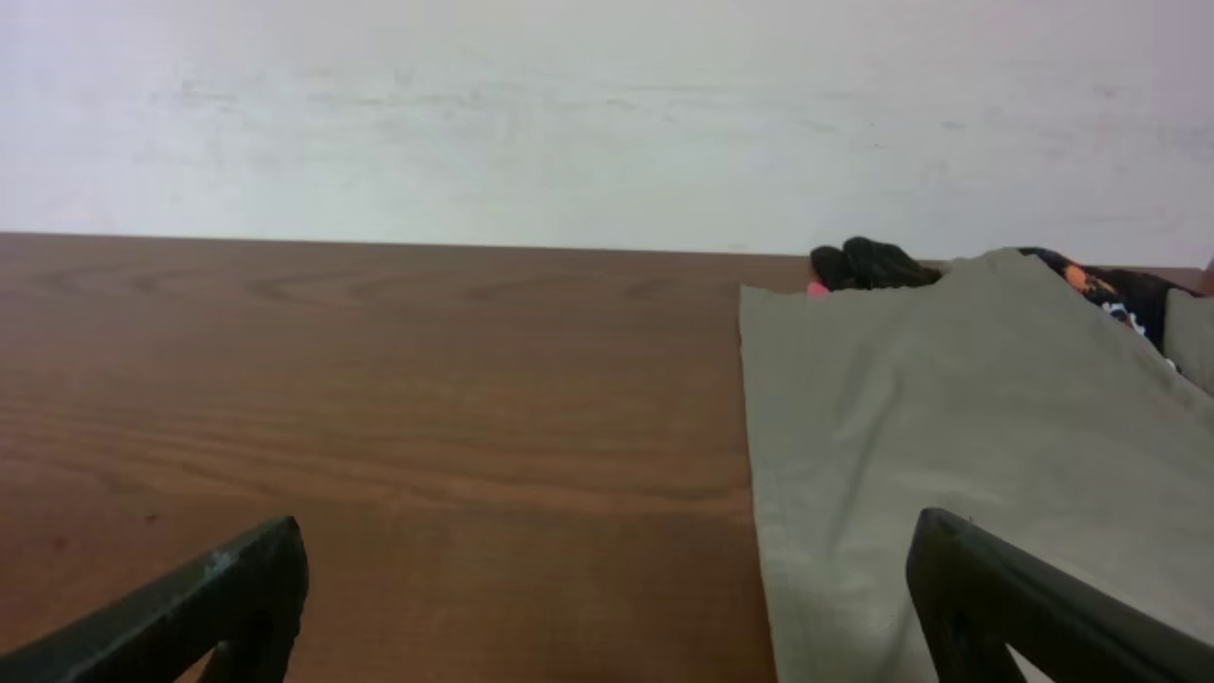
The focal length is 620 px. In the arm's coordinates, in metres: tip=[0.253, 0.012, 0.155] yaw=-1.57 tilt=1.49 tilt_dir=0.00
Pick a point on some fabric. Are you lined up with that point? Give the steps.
Fabric: at (958, 395)
Spot straight below the gripper: below the picture
Offset right in the picture: about 0.217 m
Offset up in the picture: about 0.246 m
Picture right, in the arm's axes = (cos(yaw), sin(yaw)) = (cos(-1.57), sin(-1.57)) = (0.001, -1.000)
Picture up, in the arm's axes = (-sin(yaw), cos(yaw)) = (1.000, 0.001)
Move = offset right * picture right + offset up * picture up = 0.217 * (0.001, -1.000) + 0.246 * (1.000, 0.001) = (0.246, -0.217) m
Target = tip + move = (0.253, 0.012) + (0.246, -0.217) = (0.499, -0.205) m
Distance to move = sqrt(0.246^2 + (-0.217)^2) = 0.328 m
Lined up (within 0.02 m)? 0.328 >= 0.02, so no
